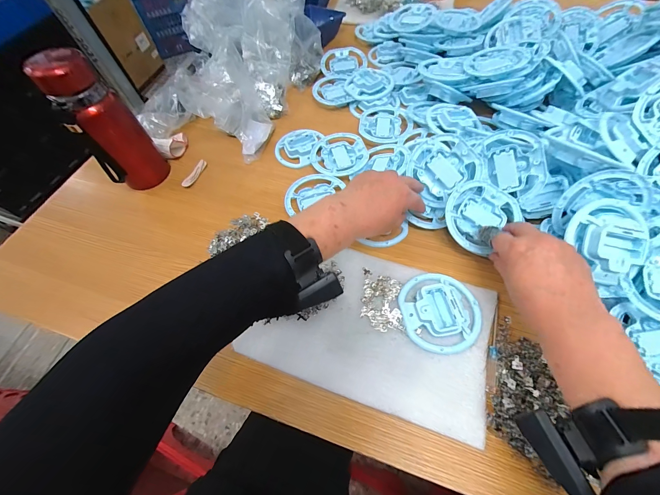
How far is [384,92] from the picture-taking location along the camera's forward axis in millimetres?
602

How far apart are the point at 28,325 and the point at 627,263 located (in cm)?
215.4

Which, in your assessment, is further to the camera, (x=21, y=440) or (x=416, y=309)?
(x=416, y=309)

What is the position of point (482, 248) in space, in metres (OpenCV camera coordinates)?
(0.213, 0.002, 0.395)

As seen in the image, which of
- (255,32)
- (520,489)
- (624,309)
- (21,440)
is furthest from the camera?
(255,32)

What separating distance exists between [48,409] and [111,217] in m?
0.505

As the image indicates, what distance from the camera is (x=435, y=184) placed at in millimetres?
447

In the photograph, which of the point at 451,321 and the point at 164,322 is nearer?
the point at 164,322

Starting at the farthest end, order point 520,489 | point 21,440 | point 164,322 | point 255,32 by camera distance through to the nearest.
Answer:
point 255,32 → point 520,489 → point 164,322 → point 21,440

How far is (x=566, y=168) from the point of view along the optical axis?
0.413 metres

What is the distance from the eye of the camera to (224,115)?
520mm

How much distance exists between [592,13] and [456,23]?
27.2 centimetres

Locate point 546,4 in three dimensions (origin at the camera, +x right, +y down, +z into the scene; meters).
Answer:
(0.478, -0.536, 0.626)

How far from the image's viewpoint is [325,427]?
32.5 cm

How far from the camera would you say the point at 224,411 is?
1055 millimetres

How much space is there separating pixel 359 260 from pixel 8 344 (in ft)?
6.428

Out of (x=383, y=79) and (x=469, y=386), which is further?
(x=383, y=79)

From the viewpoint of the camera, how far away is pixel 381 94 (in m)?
0.601

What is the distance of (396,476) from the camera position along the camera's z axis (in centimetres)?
91.3

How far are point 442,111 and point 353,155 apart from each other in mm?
181

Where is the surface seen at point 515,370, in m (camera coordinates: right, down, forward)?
(0.219, 0.146, 0.335)

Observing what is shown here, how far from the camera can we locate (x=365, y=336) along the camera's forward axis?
14.40 inches

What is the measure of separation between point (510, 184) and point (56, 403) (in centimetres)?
54.6
